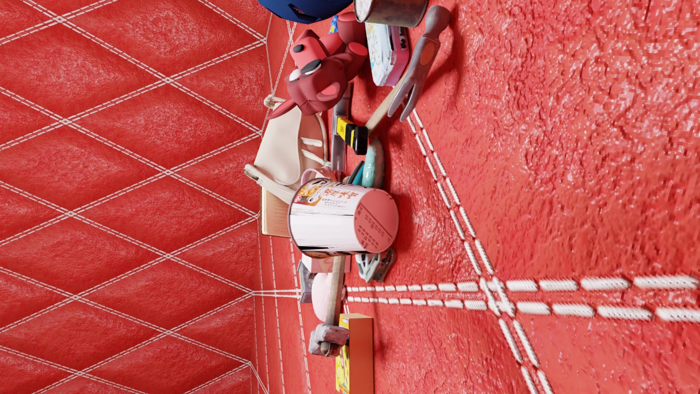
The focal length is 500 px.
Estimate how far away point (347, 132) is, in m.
0.83
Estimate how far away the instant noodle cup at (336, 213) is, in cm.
71.5
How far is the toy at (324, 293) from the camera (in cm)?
100.2
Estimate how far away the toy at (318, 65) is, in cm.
84.1
